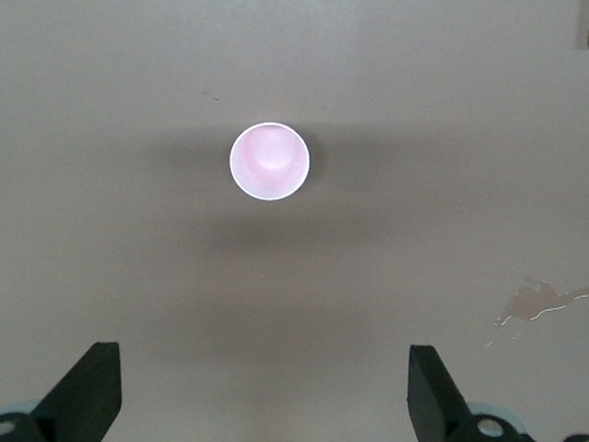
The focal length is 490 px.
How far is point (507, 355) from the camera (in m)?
0.617
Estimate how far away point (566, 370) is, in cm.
62.4
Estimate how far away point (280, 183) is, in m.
0.534
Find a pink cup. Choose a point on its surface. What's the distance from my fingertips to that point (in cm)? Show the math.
Where the fingertips would meet: pixel (267, 356), depth ≈ 16.4 cm
Pink cup: pixel (270, 159), depth ≈ 54.7 cm
Ahead = object depth - fingertip depth = 54.7 - 16.4 = 38.3 cm
Right of the fingertips ≈ -2.0 cm
Down from the fingertips ≈ -7.5 cm
Straight-line distance = sqrt(ahead^2 + right^2 + down^2) = sqrt(38.3^2 + (-2.0)^2 + (-7.5)^2) = 39.1 cm
